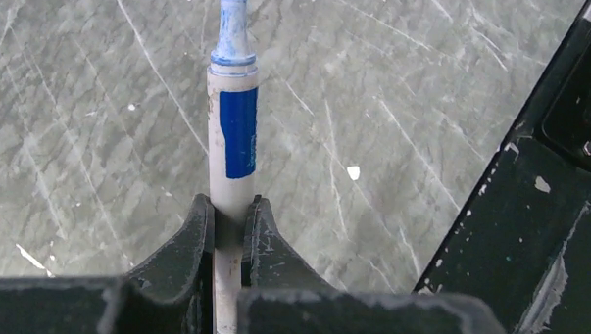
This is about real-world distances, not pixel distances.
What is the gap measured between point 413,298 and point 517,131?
320 millimetres

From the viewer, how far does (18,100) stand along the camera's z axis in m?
0.278

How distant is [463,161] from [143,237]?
0.222m

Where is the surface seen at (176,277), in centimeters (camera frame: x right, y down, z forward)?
(-2.2, 2.0, 7.6)

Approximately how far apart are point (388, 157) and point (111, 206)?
0.189 m

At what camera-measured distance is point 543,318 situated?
0.277 meters

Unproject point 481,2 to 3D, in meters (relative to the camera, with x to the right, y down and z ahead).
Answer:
(0.148, -0.131, 0.346)

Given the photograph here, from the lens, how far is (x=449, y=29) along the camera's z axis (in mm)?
335

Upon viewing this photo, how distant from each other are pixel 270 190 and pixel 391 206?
0.081 meters

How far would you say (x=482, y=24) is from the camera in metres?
0.340

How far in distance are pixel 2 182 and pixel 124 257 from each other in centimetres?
9.8

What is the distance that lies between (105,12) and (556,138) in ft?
1.111

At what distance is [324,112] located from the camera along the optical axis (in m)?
0.303

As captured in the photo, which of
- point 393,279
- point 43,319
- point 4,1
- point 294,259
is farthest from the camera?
point 4,1

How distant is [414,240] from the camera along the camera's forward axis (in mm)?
285

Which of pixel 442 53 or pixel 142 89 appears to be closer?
pixel 142 89

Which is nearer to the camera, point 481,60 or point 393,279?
point 393,279

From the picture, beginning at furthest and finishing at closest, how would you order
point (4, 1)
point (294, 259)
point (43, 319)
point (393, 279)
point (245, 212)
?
point (4, 1) > point (393, 279) > point (245, 212) > point (294, 259) > point (43, 319)

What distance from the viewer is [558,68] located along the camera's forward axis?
33.4cm

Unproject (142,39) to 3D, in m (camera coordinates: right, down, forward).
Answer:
(-0.114, -0.095, 0.302)

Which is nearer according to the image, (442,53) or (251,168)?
(251,168)

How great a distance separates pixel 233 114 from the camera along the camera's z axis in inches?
4.60

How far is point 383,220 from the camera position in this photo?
0.286m
